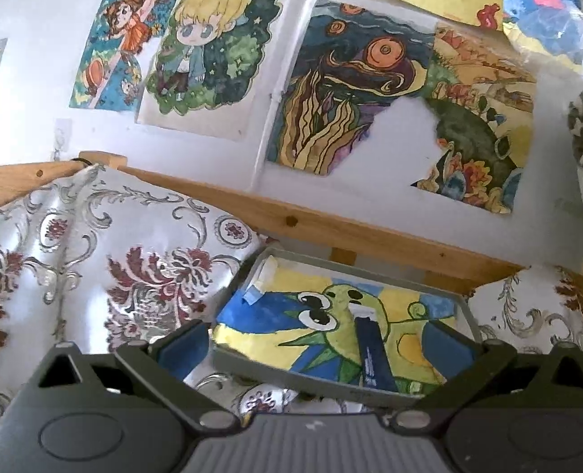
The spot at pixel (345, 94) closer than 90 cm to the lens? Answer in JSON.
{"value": true}

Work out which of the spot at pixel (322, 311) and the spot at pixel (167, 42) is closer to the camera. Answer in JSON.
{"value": "spot at pixel (322, 311)"}

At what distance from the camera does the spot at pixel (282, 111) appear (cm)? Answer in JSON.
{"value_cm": 62.3}

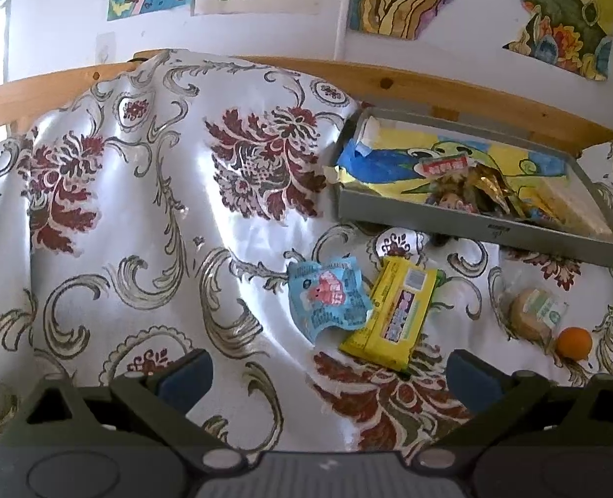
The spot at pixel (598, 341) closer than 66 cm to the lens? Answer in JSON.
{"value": true}

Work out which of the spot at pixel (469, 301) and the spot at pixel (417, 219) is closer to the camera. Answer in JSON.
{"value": "spot at pixel (469, 301)"}

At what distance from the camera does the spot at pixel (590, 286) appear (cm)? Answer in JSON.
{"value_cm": 31.2}

